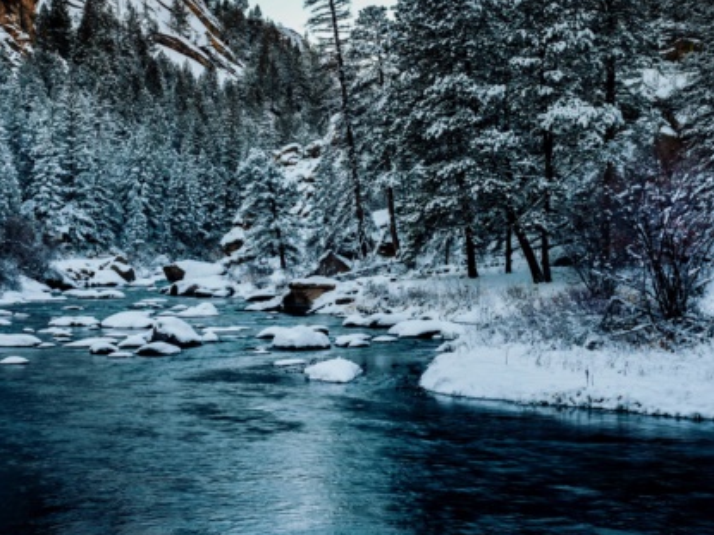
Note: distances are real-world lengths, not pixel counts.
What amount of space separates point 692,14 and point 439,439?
1913 cm

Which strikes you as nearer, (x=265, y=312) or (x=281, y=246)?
(x=265, y=312)

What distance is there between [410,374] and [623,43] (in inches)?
578

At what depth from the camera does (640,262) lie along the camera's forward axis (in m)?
15.1

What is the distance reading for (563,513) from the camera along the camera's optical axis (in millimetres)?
7628

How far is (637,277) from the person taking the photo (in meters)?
15.0

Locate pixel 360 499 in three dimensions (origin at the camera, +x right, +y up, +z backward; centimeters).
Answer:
(3, -304, -829)

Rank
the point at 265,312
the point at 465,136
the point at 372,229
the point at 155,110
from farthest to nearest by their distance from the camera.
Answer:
the point at 155,110, the point at 372,229, the point at 265,312, the point at 465,136

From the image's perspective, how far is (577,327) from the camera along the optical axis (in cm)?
1551

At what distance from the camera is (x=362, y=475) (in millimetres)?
9163

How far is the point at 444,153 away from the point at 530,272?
6025mm

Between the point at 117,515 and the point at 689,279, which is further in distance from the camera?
the point at 689,279

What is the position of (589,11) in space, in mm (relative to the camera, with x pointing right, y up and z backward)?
(7906, 8768, -22337)

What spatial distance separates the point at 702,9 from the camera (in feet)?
71.3

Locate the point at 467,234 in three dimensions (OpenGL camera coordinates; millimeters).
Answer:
(4564, 1359, -26951)

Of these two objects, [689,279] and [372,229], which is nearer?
[689,279]

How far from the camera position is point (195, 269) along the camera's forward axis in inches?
2021

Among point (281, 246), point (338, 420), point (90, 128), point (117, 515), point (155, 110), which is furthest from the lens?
point (155, 110)

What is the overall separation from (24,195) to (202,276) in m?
18.6

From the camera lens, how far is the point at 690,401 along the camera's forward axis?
11.6m

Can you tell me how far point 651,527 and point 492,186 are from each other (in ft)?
58.2

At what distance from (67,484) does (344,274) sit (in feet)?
90.2

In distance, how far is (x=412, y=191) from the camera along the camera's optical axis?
28791 millimetres
